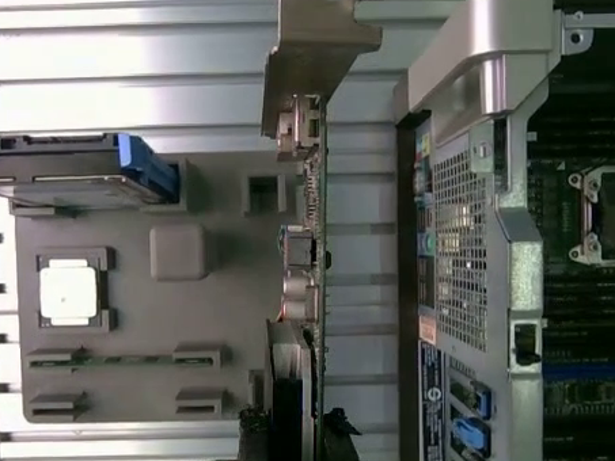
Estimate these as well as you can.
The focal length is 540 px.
Q: distance from camera to the gpu at (302, 370)? A rough figure will do.
A: About 5 inches
Q: From where this photo was taken, how far away is the spot at pixel (368, 105)? A rough figure will do.
A: About 17 inches
Q: Which object, the spot at pixel (312, 427) or the spot at pixel (431, 423), has more distance to the camera?
A: The spot at pixel (431, 423)
Q: Quick one: depth of the spot at pixel (239, 202)? A rough figure will do.
A: About 16 inches
Q: Camera-to-spot at pixel (441, 404) range? A rough figure will do.
A: About 16 inches
